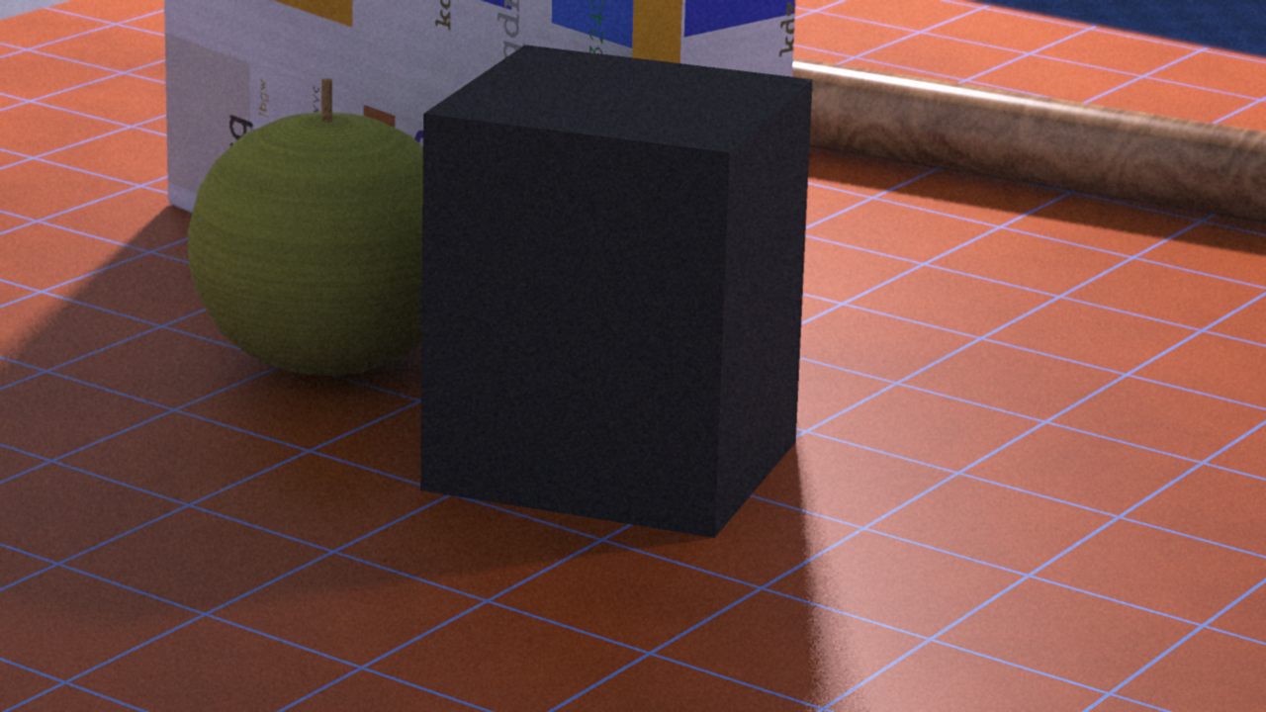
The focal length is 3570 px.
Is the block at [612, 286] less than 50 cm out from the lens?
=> no
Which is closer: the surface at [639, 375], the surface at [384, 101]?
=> the surface at [639, 375]
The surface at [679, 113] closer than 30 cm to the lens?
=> no
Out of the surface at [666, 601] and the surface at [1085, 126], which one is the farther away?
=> the surface at [1085, 126]
